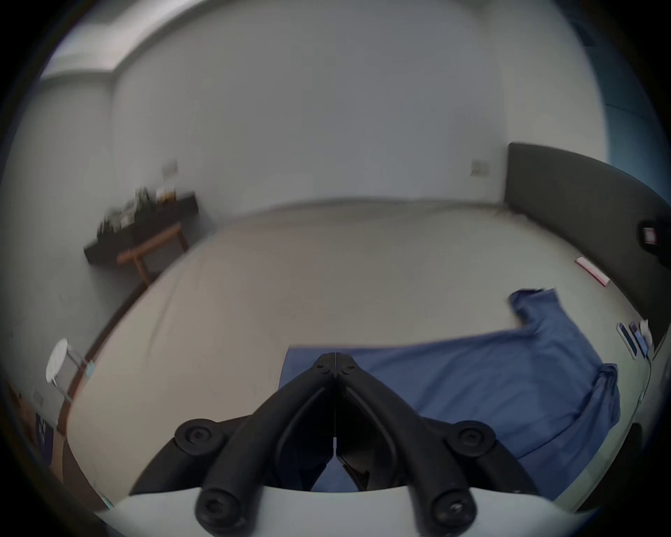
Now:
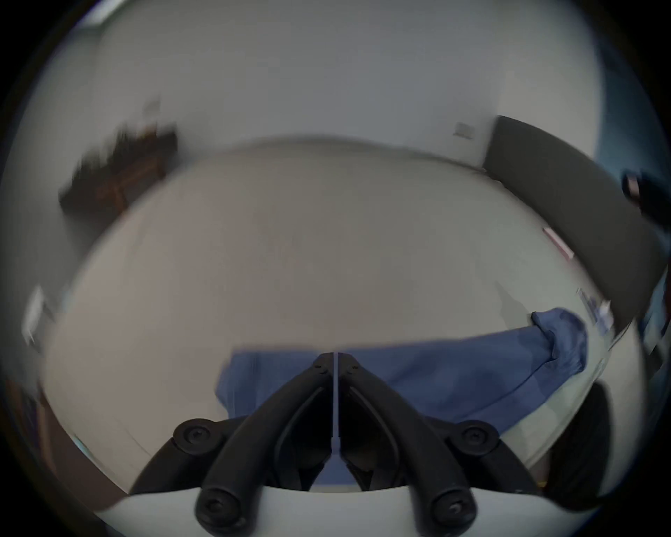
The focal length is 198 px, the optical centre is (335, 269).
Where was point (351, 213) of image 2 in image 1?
[371, 318]
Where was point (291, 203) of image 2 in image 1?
[306, 308]
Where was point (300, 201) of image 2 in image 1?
[316, 304]
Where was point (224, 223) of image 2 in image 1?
[238, 333]
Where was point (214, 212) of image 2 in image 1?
[228, 315]
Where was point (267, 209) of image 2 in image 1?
[281, 317]
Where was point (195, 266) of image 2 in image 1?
[212, 386]
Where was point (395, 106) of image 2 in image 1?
[406, 157]
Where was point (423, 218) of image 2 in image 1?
[451, 309]
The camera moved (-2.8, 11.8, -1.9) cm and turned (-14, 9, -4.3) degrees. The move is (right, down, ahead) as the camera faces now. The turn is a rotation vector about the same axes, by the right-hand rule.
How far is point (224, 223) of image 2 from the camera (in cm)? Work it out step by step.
Match in image 1: (238, 333)
Lens distortion: too large to triangulate
Depth by eye ≈ 35.0 cm
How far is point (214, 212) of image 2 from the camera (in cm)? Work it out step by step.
Match in image 1: (228, 315)
Lens distortion: too large to triangulate
Depth by eye ≈ 37.9 cm
